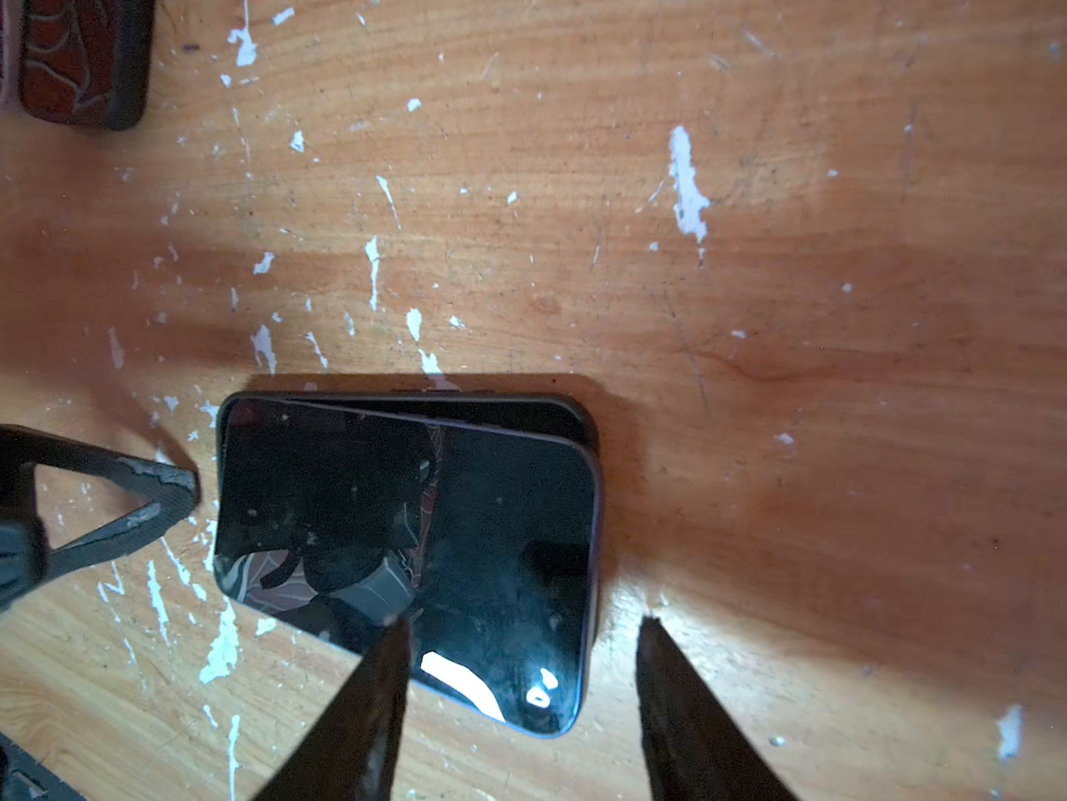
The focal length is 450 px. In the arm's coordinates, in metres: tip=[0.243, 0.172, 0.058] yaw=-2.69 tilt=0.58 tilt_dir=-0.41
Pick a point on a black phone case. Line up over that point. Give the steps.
Black phone case: pixel (521, 409)
Going straight down, the gripper lands at: (556, 588)
Error right in the picture ≈ -0.013 m
Error up in the picture ≈ 0.043 m
Picture right, in the arm's axes = (cos(yaw), sin(yaw)) = (cos(-2.69), sin(-2.69)) = (-0.900, -0.436)
Picture up, in the arm's axes = (-sin(yaw), cos(yaw)) = (0.436, -0.900)
Move = error right * picture right + error up * picture up = -0.013 * (-0.900, -0.436) + 0.043 * (0.436, -0.900) = (0.030, -0.033) m
New position = tip + move = (0.243, 0.172) + (0.030, -0.033) = (0.273, 0.139) m
Length of the move = sqrt(0.030^2 + (-0.033)^2) = 0.045 m
Lined up already (within 0.02 m)? 0.045 >= 0.02, so no
